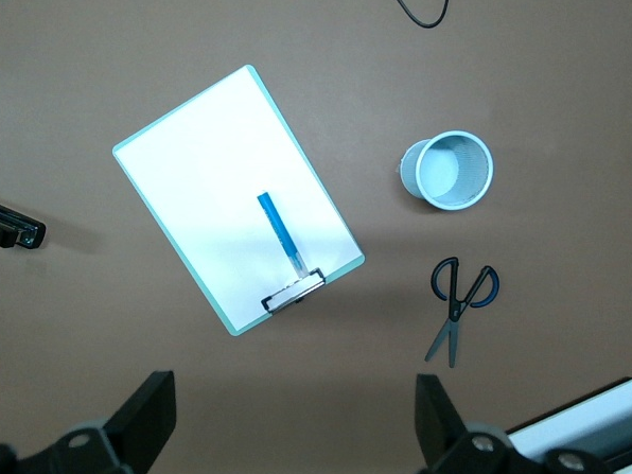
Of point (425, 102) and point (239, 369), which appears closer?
point (425, 102)

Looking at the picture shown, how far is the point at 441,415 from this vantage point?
11.8 cm

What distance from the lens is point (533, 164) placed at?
21.92 inches

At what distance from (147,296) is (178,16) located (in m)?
0.379

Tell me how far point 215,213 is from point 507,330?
17.72 inches

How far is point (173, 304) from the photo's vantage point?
1.924ft

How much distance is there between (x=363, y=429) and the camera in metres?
0.613

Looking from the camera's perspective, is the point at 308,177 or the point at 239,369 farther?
the point at 239,369

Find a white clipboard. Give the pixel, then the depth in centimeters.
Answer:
(203, 180), 56.1 centimeters

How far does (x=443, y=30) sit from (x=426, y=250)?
0.296 meters

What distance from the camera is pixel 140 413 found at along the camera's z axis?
0.405 feet

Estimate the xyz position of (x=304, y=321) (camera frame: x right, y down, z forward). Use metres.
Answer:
(-0.016, 0.121, 0.590)

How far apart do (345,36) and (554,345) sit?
530mm

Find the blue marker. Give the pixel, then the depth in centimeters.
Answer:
[280,231], 55.5 centimeters

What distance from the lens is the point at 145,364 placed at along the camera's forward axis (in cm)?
59.9

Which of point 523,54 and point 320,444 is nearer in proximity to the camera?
point 523,54

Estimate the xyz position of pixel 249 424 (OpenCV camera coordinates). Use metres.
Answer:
(-0.098, 0.279, 0.612)

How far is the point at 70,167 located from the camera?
560 mm

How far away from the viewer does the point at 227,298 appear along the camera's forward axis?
583 mm
